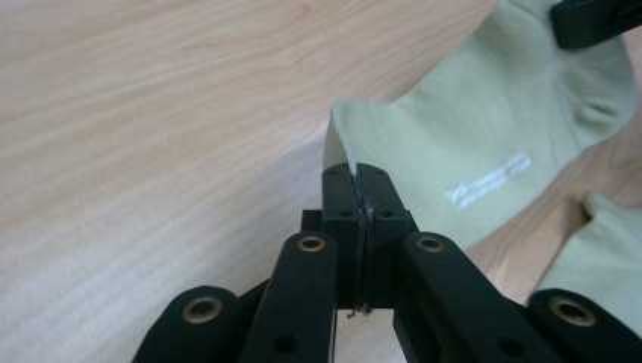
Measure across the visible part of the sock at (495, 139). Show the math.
Physical size ≈ 8.3 cm
Edges: (446, 60), (532, 199)
Size in pixels = √((532 - 446)² + (199 - 60)²) = 163 px
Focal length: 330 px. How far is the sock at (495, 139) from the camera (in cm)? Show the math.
Distance from the camera = focal length · physical size / size in pixels = 330 · 8.3 / 163 = 16.8 cm
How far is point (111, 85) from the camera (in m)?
0.186
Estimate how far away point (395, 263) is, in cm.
8.0
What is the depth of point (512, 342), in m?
0.049
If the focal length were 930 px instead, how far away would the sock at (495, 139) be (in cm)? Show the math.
Distance from the camera = focal length · physical size / size in pixels = 930 · 8.3 / 163 = 47.4 cm
